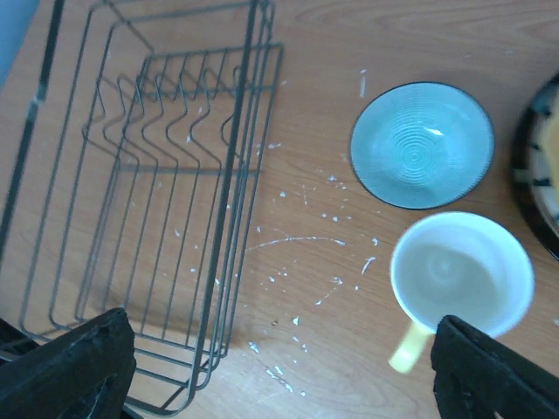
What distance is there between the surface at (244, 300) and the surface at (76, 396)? Approximately 11.8 inches
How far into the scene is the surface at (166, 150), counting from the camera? Approximately 17.4 inches
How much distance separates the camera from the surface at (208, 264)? Approximately 15.3 inches
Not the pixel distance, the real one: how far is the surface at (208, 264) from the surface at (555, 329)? Approximately 12.9 inches
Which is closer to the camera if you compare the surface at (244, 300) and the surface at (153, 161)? The surface at (244, 300)
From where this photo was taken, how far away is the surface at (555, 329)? Approximately 10.8 inches
